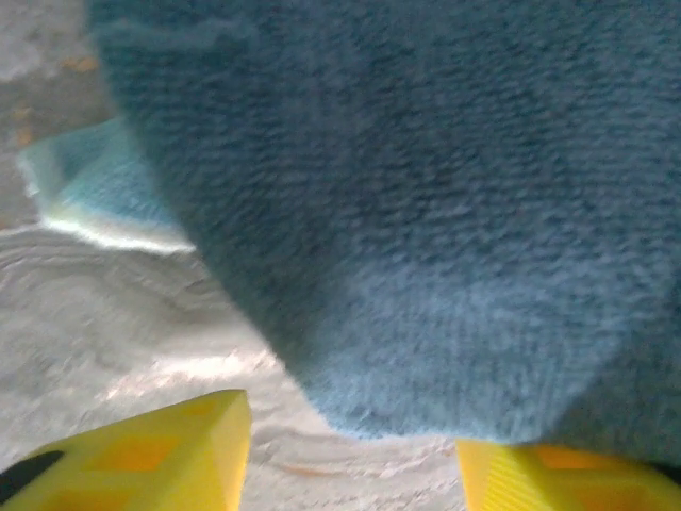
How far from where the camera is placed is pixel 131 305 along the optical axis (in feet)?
0.346

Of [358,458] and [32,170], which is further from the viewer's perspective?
[358,458]

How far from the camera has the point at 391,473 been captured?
15.3 centimetres

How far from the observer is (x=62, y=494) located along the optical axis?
2.23 inches

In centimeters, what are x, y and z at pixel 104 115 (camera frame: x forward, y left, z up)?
(9.3, 5.4, 3.2)

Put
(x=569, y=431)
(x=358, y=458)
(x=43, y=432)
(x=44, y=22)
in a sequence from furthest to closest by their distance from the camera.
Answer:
1. (x=358, y=458)
2. (x=43, y=432)
3. (x=44, y=22)
4. (x=569, y=431)

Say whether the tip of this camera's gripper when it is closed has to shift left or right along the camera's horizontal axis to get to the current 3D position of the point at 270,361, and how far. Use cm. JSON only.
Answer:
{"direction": "left", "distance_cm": 2.3}

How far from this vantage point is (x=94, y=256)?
9.9cm

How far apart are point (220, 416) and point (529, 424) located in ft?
0.174

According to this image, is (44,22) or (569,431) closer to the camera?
(569,431)

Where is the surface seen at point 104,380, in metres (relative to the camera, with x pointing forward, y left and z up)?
(0.108, 0.063, -0.032)

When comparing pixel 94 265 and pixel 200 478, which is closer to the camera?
pixel 200 478

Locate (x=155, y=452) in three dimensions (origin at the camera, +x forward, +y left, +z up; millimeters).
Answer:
(72, 33, -34)

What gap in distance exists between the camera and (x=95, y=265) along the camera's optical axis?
100mm

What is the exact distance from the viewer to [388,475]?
15.2 centimetres

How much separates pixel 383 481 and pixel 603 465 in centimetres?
10.7

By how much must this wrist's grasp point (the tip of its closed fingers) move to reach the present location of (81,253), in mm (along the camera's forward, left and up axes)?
(6, 64, 36)

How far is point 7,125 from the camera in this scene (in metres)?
0.087

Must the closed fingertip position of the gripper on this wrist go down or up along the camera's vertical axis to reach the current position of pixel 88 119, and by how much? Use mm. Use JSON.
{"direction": "up", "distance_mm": 65}

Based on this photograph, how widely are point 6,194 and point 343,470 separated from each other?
126 millimetres

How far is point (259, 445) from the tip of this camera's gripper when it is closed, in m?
0.052

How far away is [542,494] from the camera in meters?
0.054

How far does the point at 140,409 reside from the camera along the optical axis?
11.3 centimetres

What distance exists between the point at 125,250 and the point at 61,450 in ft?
0.163

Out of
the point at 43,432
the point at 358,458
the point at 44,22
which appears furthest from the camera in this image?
the point at 358,458

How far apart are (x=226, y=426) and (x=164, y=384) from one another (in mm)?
45

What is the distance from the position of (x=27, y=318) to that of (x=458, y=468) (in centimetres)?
15.5
